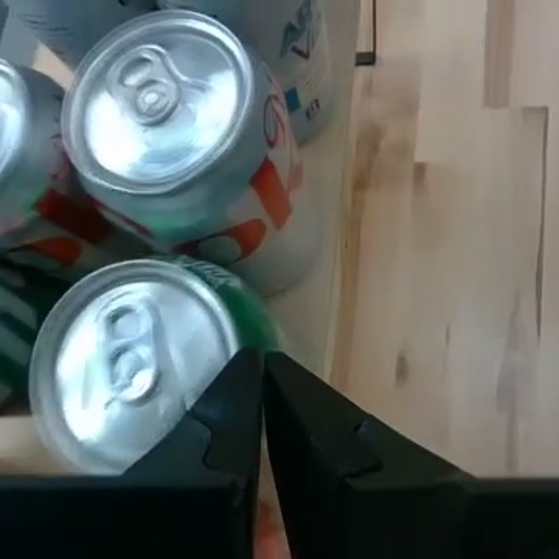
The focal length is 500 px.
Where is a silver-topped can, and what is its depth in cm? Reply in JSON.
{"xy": [143, 333], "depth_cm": 11.5}
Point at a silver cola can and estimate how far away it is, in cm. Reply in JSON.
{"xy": [177, 137], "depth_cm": 13.0}
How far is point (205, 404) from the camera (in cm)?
7.8
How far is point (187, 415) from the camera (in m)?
0.074
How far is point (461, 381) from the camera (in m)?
0.333
